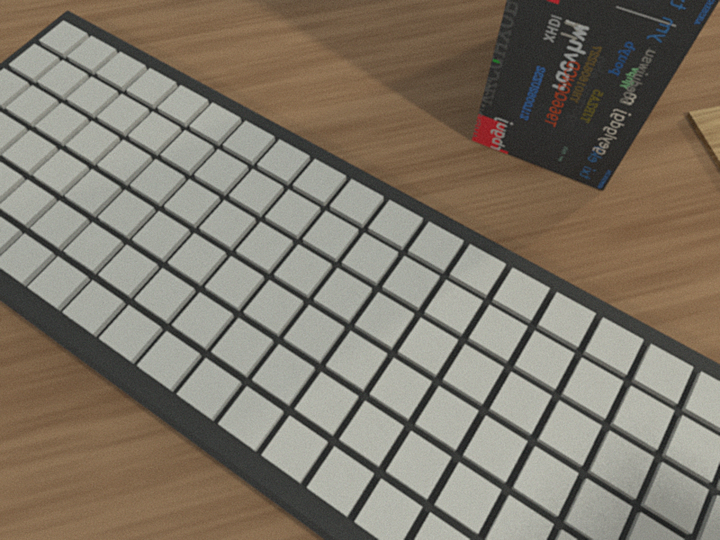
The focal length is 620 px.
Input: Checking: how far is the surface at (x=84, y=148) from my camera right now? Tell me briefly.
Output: Depth: 270 millimetres.
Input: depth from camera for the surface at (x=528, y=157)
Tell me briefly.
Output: Its depth is about 287 millimetres.
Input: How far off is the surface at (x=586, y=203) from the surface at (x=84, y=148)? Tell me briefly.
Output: About 223 millimetres apart.
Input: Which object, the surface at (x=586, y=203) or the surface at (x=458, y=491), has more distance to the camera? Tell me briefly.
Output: The more distant is the surface at (x=586, y=203).
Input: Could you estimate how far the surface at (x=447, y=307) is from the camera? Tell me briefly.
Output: 235 millimetres from the camera.
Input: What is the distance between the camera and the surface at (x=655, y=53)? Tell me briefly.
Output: Maybe 215 millimetres.
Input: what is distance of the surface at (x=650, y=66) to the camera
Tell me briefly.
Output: I'd estimate 220 millimetres.
